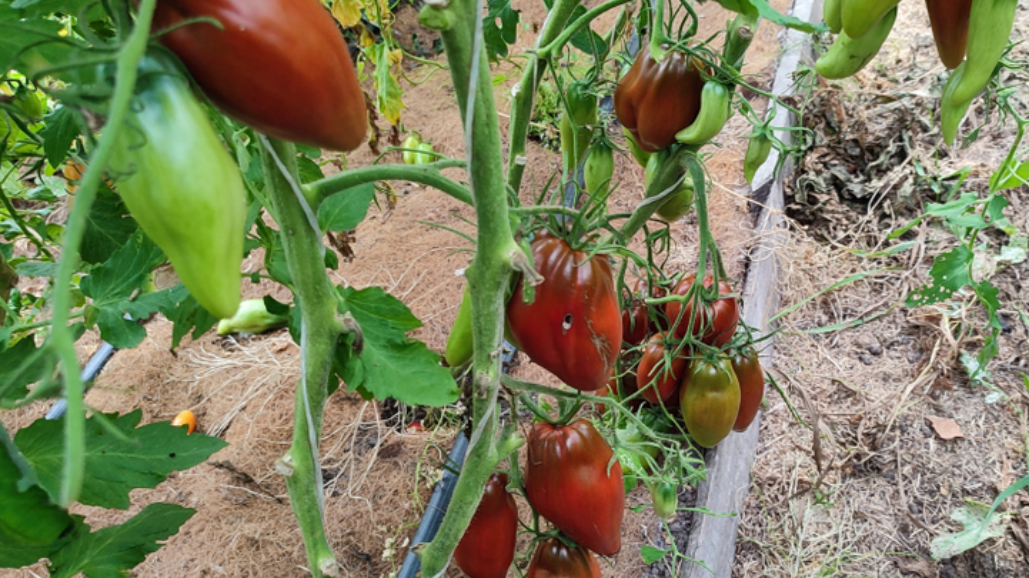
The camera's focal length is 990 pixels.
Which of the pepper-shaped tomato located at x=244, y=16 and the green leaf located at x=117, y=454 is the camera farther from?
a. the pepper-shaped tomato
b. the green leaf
b
